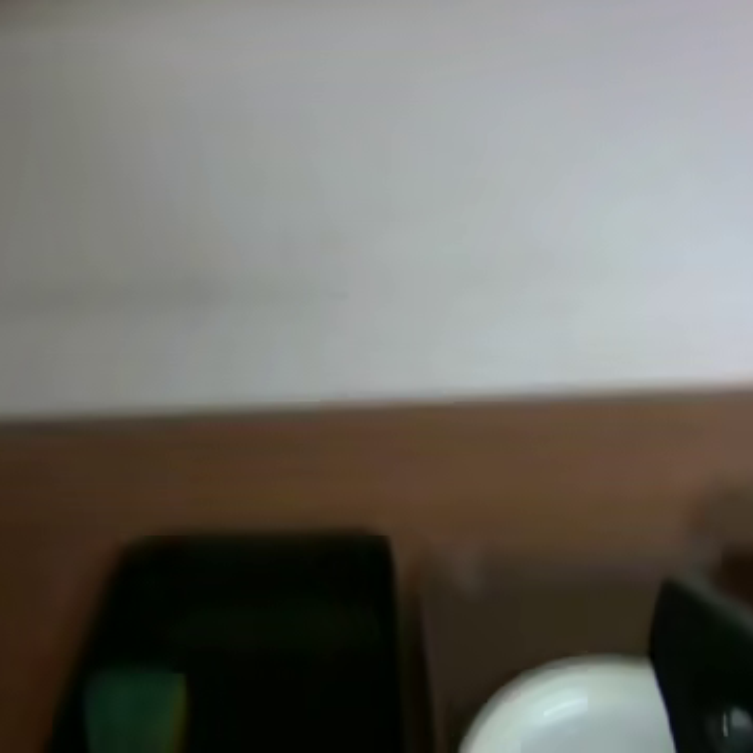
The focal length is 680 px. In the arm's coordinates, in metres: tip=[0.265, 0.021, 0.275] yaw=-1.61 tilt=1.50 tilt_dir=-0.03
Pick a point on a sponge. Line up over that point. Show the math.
Sponge: at (137, 701)
Where the gripper would land: below the picture
Offset right in the picture: about -0.118 m
Offset up in the picture: about 0.161 m
Picture right, in the arm's axes = (cos(yaw), sin(yaw)) = (cos(-1.61), sin(-1.61)) = (-0.039, -0.999)
Picture up, in the arm's axes = (-sin(yaw), cos(yaw)) = (0.999, -0.039)
Move = offset right * picture right + offset up * picture up = -0.118 * (-0.039, -0.999) + 0.161 * (0.999, -0.039) = (0.165, 0.112) m
New position = tip + move = (0.265, 0.021) + (0.165, 0.112) = (0.430, 0.133) m
Length of the move = sqrt(0.165^2 + 0.112^2) = 0.199 m
Lined up before moving (within 0.02 m)? 0.199 >= 0.02, so no
